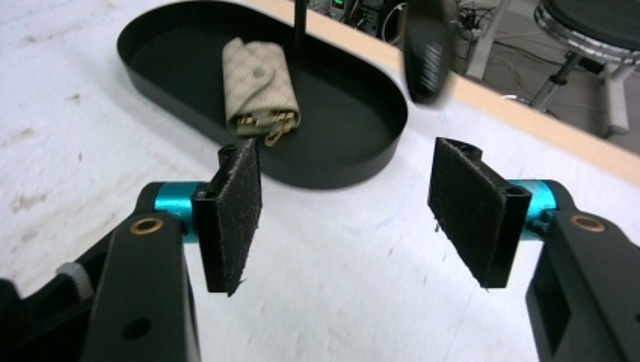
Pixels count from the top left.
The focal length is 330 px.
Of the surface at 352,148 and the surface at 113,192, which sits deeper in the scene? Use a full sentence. In terms of distance to the camera, between the surface at 352,148 and the surface at 113,192 the larger belongs to the surface at 352,148.
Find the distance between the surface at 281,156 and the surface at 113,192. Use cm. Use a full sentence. The 3D distance between the surface at 281,156 and the surface at 113,192 comes to 12.8cm.
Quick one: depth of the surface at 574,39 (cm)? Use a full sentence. The estimated depth of the surface at 574,39 from the camera is 77.2cm.
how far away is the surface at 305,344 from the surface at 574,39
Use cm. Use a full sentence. Between the surface at 574,39 and the surface at 305,344, the distance is 95.0cm.
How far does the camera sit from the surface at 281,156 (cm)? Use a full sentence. The z-distance from the camera to the surface at 281,156 is 27.6cm.
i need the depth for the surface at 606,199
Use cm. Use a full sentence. In this image, the depth of the surface at 606,199 is roughly 28.2cm.
